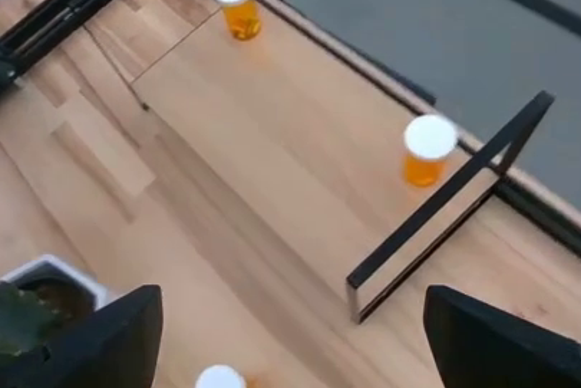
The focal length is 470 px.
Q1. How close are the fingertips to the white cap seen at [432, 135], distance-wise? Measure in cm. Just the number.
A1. 35.2

